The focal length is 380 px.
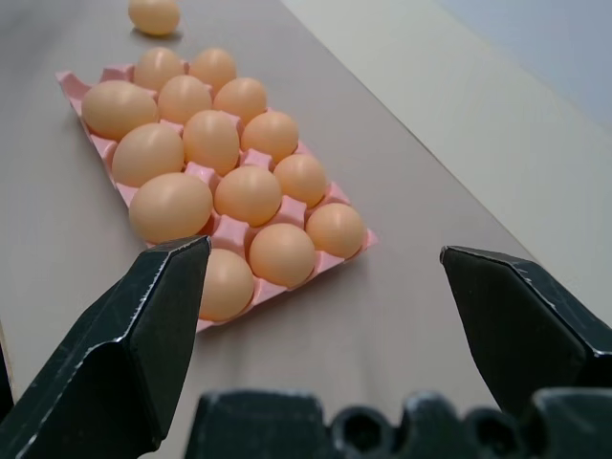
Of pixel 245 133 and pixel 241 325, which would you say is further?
pixel 245 133

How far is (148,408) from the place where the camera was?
0.062m

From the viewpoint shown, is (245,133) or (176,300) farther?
(245,133)

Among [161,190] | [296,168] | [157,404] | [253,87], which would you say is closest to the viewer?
[157,404]

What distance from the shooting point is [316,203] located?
0.267 meters

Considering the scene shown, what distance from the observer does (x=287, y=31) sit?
0.505 metres

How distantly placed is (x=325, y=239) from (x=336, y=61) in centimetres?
33.2

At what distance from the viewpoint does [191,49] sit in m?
0.411

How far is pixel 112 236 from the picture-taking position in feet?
0.787

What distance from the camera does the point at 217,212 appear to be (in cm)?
24.0

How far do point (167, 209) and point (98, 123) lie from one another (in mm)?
95

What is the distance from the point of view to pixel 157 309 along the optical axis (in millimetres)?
65

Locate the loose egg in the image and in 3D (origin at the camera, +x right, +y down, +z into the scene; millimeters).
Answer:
[154, 14], at (-150, -218, 379)

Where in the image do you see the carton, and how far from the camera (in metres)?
[67,78], 0.276 metres

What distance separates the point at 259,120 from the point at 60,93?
0.573ft

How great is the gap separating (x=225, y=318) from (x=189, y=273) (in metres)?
0.122

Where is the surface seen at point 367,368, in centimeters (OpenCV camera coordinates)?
(3.9, 8.2, 22.0)

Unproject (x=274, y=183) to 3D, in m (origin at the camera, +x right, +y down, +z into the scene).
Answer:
(-0.017, -0.029, 0.243)

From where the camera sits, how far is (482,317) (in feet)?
0.272
